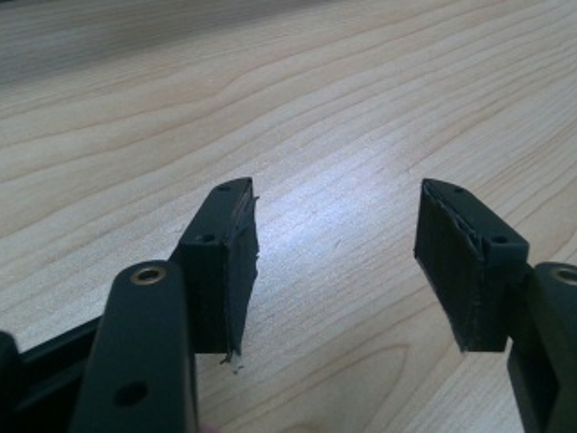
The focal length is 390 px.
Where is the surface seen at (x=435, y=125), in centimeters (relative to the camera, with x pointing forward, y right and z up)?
(18.0, 7.0, 4.3)

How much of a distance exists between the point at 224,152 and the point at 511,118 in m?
0.148

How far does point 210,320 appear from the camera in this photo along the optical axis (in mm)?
80

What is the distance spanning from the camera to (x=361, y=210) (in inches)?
5.92

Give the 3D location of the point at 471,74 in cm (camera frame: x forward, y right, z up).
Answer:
(20.3, 9.8, 7.6)

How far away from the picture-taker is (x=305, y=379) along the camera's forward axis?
11.8 cm

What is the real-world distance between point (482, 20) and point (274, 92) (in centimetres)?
15.3

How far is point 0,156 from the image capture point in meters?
0.133

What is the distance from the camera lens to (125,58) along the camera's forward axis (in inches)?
6.38

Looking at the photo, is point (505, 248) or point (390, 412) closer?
point (505, 248)

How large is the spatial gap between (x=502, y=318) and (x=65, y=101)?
15.7 centimetres

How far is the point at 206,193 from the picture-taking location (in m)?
0.141

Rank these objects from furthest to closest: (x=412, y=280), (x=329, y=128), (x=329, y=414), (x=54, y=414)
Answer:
(x=329, y=128), (x=412, y=280), (x=329, y=414), (x=54, y=414)

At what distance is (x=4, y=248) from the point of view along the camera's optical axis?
12.0 cm

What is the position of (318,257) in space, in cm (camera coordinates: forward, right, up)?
(13.8, 1.1, -1.4)

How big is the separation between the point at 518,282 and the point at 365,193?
3.32 inches

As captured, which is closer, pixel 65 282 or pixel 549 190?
pixel 65 282

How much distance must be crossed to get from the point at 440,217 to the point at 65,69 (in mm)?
148

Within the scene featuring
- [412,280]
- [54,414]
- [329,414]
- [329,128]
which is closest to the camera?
[54,414]

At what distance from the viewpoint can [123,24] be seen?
170mm

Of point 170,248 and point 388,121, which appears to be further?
point 388,121

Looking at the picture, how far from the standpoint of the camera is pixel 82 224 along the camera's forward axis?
0.420 ft

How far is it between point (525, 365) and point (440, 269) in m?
0.030
